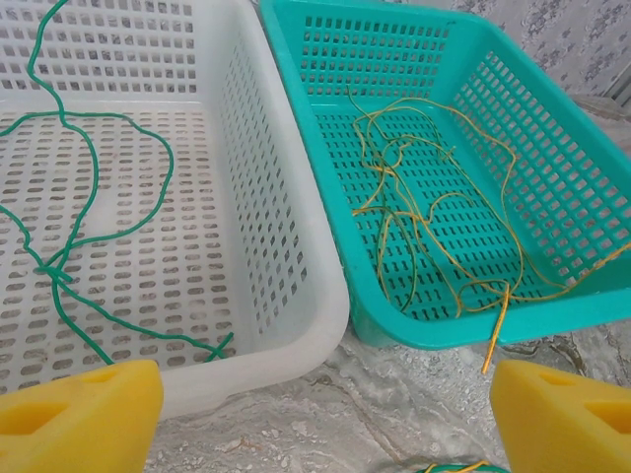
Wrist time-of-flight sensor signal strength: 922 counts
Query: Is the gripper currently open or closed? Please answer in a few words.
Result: The gripper is open.
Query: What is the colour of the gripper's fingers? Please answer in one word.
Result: Yellow
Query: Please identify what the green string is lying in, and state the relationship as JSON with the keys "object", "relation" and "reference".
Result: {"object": "green string", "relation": "in", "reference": "white basket"}
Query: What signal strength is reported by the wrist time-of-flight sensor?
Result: The wrist time-of-flight sensor reports a signal strength of 922 counts.
Query: What's the camera's distance to the point at (278, 141)?
Result: 241 millimetres.
